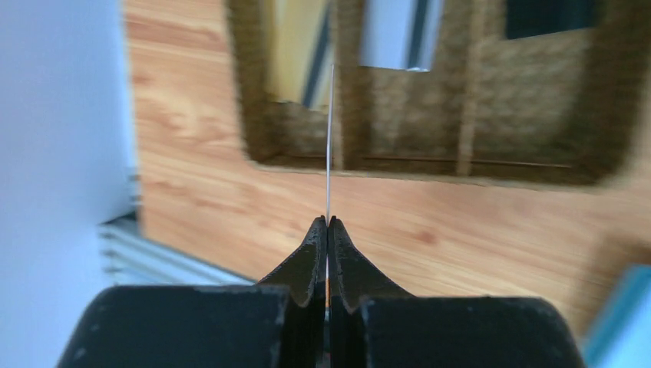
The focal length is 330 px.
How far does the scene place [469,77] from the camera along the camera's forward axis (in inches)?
9.59

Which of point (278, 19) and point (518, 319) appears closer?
point (518, 319)

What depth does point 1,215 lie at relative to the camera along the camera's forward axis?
340mm

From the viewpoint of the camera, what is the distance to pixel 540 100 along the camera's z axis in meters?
0.232

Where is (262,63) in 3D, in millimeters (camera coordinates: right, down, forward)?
(-59, -107, 284)

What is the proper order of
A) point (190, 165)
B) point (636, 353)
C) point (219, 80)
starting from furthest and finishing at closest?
point (190, 165), point (219, 80), point (636, 353)

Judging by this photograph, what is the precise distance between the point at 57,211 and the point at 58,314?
0.470 ft

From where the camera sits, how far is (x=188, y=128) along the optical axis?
35.5 cm

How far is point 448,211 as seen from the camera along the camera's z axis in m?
0.281

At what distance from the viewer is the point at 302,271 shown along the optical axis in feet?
0.286

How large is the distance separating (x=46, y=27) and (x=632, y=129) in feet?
1.613

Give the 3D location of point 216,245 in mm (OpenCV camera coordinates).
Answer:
(-138, 70, 395)

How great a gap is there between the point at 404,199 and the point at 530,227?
101 mm

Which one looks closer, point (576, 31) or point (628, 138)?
point (628, 138)

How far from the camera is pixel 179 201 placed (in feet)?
1.292

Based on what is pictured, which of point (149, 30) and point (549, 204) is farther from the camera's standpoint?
point (149, 30)

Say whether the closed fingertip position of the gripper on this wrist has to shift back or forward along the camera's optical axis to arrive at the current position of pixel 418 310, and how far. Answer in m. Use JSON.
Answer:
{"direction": "back", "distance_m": 0.116}

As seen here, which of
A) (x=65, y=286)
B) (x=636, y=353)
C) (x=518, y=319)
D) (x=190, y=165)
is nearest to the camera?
(x=518, y=319)

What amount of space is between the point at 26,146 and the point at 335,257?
407 millimetres

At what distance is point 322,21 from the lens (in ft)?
0.861

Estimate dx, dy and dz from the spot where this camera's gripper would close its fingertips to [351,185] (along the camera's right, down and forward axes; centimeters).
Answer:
(2.0, -1.9, 15.7)

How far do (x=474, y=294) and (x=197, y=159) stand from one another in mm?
313

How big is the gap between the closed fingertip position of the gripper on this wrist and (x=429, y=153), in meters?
0.152

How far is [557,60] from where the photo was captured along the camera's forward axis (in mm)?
221

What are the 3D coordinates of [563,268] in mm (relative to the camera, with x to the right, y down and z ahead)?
(185, 65, 262)

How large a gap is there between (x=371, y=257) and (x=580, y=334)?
7.27 inches

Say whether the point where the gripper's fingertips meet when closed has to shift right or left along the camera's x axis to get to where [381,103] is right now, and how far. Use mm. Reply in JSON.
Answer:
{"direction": "right", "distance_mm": 43}
